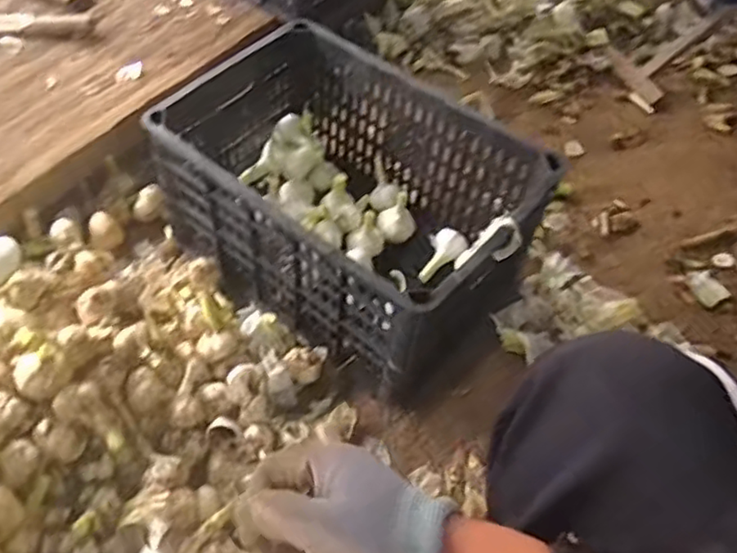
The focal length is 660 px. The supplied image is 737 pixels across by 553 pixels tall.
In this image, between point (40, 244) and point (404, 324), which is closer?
point (404, 324)

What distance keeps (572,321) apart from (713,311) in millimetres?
223

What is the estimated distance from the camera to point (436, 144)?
0.914 m

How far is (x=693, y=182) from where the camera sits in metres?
1.131

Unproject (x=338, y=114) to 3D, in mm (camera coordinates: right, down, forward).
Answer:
(-48, -245, 1005)

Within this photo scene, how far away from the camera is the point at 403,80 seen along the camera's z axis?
881 millimetres

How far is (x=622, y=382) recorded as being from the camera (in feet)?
1.440

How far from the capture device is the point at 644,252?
1047 mm

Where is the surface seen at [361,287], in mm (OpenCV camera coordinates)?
(-8, 13, 721)

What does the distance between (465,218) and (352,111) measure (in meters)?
0.230

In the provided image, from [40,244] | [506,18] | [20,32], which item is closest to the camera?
[40,244]

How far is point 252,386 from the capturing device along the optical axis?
0.791 metres

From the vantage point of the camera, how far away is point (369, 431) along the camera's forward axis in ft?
2.694

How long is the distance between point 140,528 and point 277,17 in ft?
2.747

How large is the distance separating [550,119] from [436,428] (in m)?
0.665

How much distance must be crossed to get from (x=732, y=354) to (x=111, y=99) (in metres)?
0.982

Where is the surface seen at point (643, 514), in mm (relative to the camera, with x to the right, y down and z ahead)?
(164, 144, 402)

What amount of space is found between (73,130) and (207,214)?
0.933 ft

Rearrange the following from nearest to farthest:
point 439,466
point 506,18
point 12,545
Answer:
point 12,545 < point 439,466 < point 506,18

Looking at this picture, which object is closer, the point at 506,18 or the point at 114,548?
the point at 114,548

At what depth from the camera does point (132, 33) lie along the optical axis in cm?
112.7

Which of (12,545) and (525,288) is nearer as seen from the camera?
(12,545)

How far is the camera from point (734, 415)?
42.7cm
